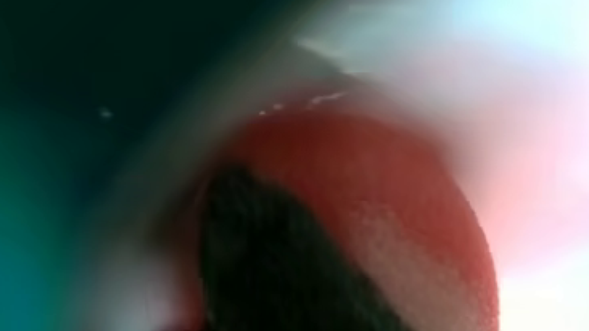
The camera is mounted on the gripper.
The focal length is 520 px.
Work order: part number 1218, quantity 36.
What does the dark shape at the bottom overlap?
A rounded red object
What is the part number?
The part number is 1218.
Depth reading at the point at (428, 272)? Give it in m. Answer in a sentence.
It's about 0.093 metres away.
Estimate the distance between the camera and the spot seen at (424, 253). Give it in m. Answer in a sentence.
I'd estimate 0.094 metres.
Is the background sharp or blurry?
Blurry
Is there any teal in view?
Yes, there is teal at the left edge.
